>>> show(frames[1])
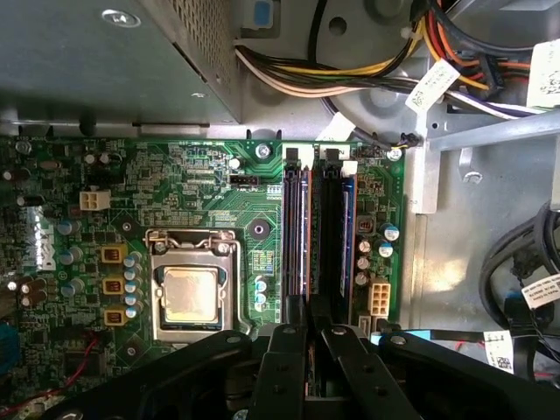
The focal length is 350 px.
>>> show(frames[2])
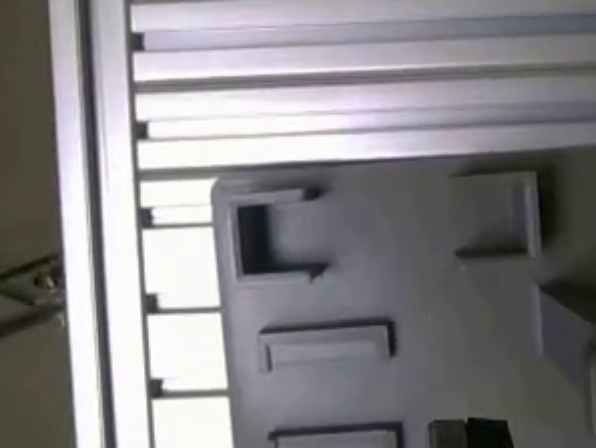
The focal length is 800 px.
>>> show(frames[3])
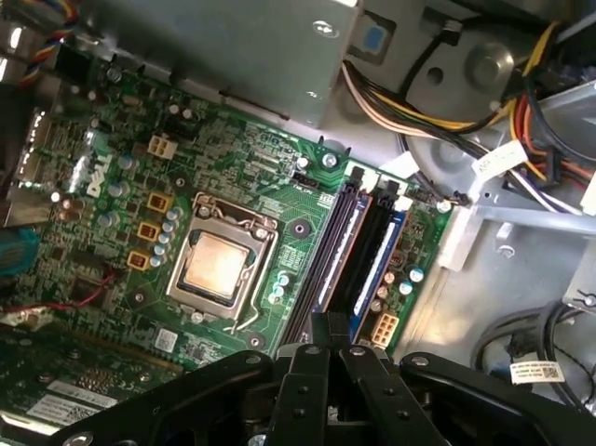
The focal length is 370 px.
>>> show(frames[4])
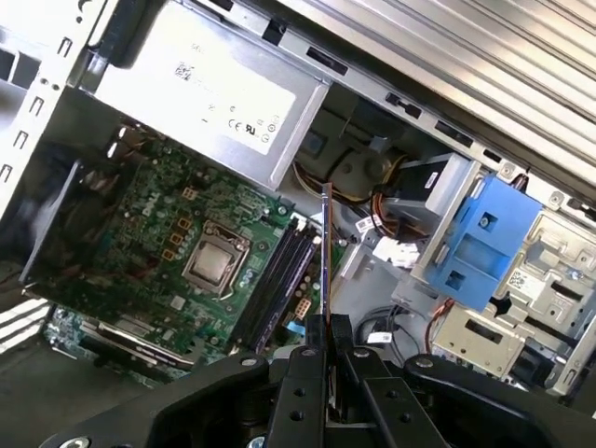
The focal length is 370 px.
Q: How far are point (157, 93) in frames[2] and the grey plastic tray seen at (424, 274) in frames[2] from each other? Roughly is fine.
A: 15 cm
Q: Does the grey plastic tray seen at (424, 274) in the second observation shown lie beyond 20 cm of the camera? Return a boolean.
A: True
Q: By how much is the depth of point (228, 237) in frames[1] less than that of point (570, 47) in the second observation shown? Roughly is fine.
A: 15 cm
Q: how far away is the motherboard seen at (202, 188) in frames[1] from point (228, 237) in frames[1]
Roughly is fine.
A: 3 cm
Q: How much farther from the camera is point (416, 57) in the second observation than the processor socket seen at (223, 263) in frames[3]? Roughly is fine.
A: 14 cm
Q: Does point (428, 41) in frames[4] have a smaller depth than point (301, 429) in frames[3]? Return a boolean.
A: False
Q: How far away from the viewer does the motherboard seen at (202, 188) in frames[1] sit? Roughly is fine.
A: 19 cm
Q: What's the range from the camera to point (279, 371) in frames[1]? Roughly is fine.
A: 9 cm
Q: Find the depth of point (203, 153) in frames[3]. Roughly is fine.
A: 21 cm
